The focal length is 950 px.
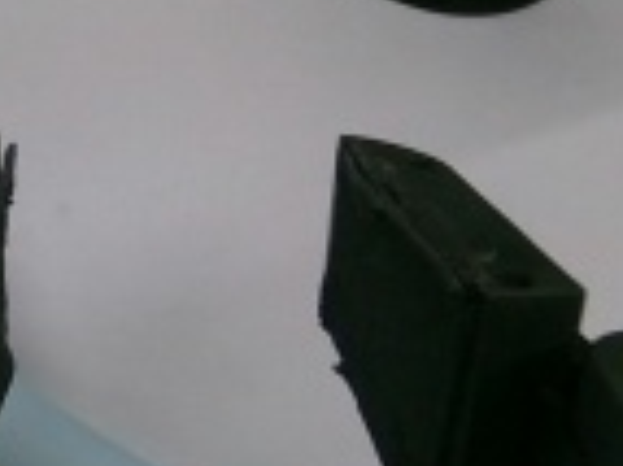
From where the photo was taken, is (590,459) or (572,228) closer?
(590,459)

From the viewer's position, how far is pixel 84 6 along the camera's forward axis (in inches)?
10.36

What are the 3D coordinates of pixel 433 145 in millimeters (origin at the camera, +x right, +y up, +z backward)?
(30, 23, -262)

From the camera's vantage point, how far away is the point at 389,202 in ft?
0.324

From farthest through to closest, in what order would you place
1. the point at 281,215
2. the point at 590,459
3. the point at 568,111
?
the point at 568,111 > the point at 281,215 > the point at 590,459

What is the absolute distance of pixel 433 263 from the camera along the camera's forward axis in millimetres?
88

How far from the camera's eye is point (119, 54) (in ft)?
0.838

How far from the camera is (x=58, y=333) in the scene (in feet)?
0.672

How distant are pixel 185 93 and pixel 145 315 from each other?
6.9 cm

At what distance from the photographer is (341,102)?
26.3cm

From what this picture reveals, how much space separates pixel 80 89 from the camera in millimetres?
246

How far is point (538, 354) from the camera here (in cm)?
8.5

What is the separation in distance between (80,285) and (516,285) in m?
0.146

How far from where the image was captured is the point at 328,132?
25.6 cm

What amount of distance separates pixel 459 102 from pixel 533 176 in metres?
0.029

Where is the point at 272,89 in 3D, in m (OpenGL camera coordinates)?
(-0.012, 0.039, -0.261)

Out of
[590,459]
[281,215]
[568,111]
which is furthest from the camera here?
[568,111]

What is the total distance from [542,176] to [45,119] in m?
0.130

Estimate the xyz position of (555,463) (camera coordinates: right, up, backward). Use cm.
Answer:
(2.0, -1.9, -8.5)

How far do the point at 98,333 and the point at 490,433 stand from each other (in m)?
0.136

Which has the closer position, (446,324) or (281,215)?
(446,324)
